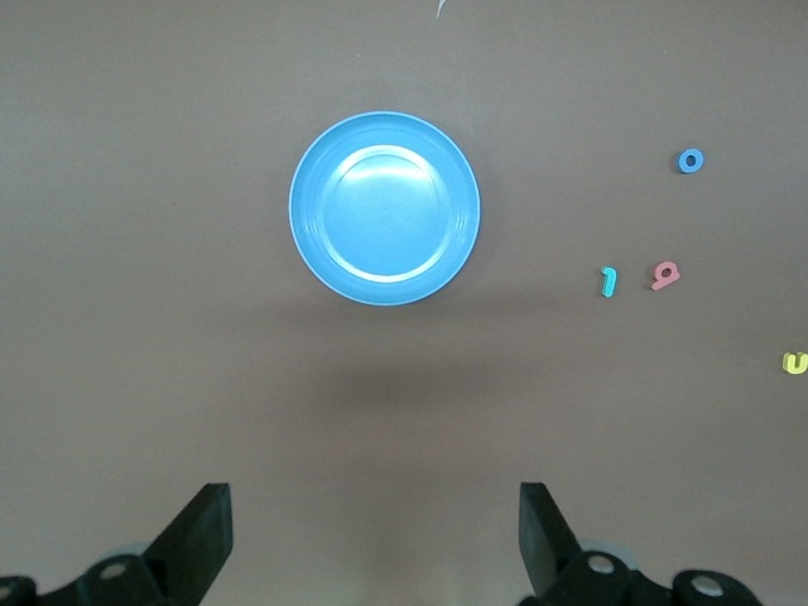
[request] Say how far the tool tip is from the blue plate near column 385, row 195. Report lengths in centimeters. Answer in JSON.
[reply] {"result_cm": 39.9}
